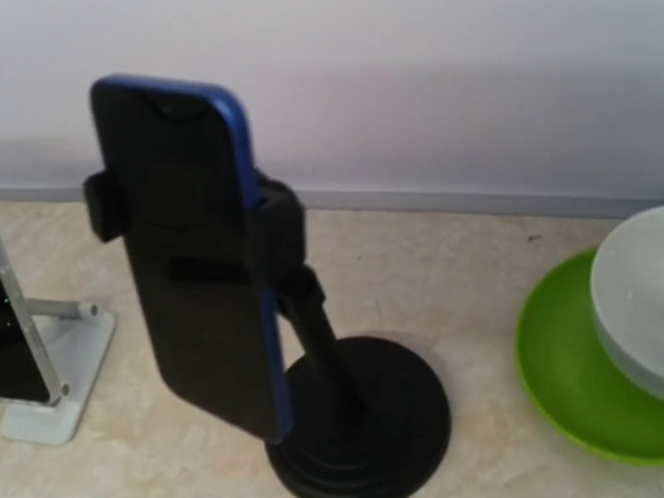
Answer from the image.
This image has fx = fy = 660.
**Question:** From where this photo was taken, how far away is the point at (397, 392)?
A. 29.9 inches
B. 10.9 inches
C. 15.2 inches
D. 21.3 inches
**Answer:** C. 15.2 inches

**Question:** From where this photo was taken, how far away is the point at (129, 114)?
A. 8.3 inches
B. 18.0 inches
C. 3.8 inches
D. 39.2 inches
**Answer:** A. 8.3 inches

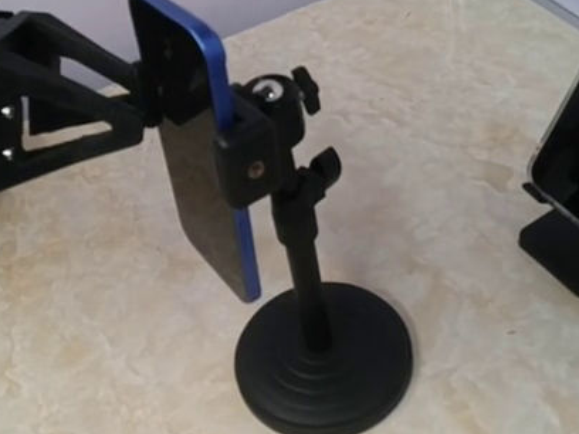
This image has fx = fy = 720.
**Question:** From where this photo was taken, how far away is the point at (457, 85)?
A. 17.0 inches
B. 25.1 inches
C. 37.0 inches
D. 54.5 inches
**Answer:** B. 25.1 inches

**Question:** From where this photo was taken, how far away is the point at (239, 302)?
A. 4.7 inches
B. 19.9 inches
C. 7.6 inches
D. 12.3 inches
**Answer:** B. 19.9 inches

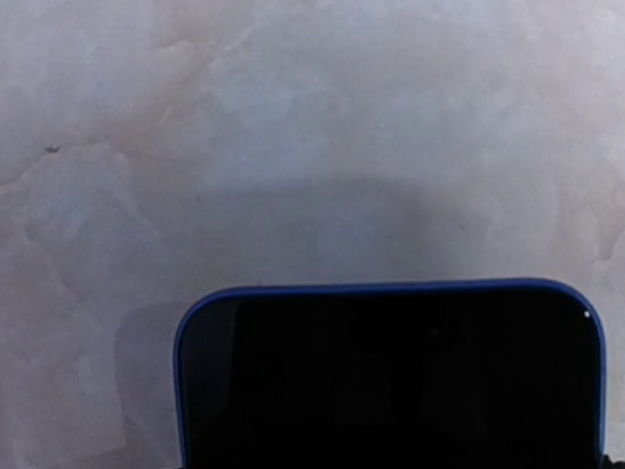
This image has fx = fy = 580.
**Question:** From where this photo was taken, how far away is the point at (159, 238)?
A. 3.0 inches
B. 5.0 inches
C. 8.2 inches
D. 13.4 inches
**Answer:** B. 5.0 inches

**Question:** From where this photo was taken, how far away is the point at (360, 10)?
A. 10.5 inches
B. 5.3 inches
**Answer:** B. 5.3 inches

